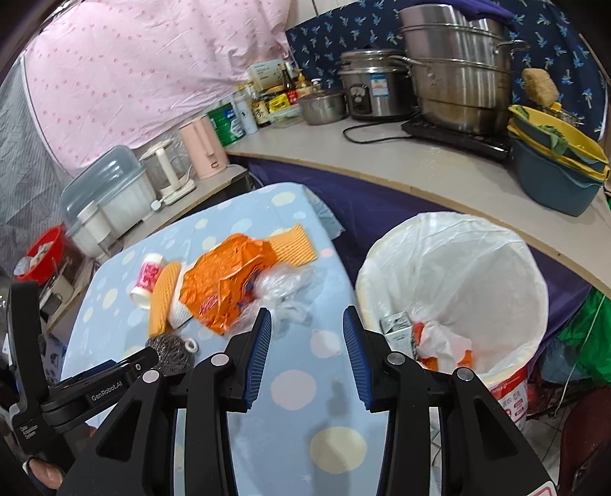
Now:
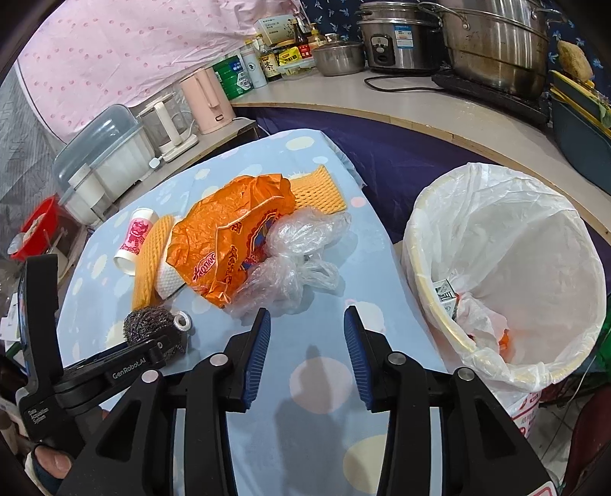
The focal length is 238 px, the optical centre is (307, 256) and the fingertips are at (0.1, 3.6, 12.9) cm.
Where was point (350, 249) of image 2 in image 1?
[318, 291]
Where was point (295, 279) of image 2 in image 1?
[274, 315]
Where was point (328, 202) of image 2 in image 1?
[302, 254]
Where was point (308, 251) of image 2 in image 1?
[283, 295]
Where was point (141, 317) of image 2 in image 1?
[160, 341]
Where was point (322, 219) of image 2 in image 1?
[293, 271]
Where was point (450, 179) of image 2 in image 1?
[400, 230]
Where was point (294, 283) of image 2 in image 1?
[273, 318]
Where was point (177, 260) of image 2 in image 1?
[187, 299]
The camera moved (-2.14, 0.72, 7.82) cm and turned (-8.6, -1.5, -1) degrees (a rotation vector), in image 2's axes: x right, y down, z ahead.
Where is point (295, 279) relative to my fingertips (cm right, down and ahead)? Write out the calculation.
Same point in image 1: (274, 315)
Lens distortion: small
Without the rotation = (274, 315) rotated by (8.6, 1.5, 1) degrees = (280, 278)
Parallax in x = 280 - 295 = -15 px
Pixels from centre = 280 - 307 = -27 px
Depth = (focal length * move right - pixels from centre * move ahead) / parallax = (238 * (-2.14) - (-27) * 7.82) / (-15) = (-509.32 - (-211.14)) / (-15) = -298.18 / (-15) = 19.9 cm
Right of the camera = (x - centre x) * depth / focal length = (295 - 307) * 19.9 / 238 = -1.0 cm
Down from the camera = (y - centre y) * depth / focal length = (279 - 256) * 19.9 / 238 = 1.9 cm
From the fingertips = (right, down, depth) - fingertips = (-1.0, 1.9, 19.9) - (0.1, 3.6, 12.9) = (-1.1, -1.7, 7.0) cm
Would the fingertips close on that exact spot? no
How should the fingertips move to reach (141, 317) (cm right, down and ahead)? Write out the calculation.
Same point in image 1: (160, 341)
Lens distortion: large, but it mostly cancels out here
Without the rotation = (160, 341) rotated by (8.6, 1.5, 1) degrees = (173, 299)
Parallax in x = 173 - 141 = 32 px
Pixels from centre = 173 - 307 = -134 px
Depth = (focal length * move right - pixels from centre * move ahead) / parallax = (238 * (-2.14) - (-134) * 7.82) / 32 = (-509.32 - (-1047.88)) / 32 = 538.56 / 32 = 16.8 cm
Right of the camera: about -14.7 cm
Down from the camera: about 5.5 cm
From the fingertips = (right, down, depth) - fingertips = (-14.7, 5.5, 16.8) - (0.1, 3.6, 12.9) = (-14.8, 1.9, 3.9) cm
Would the fingertips close on that exact spot? no
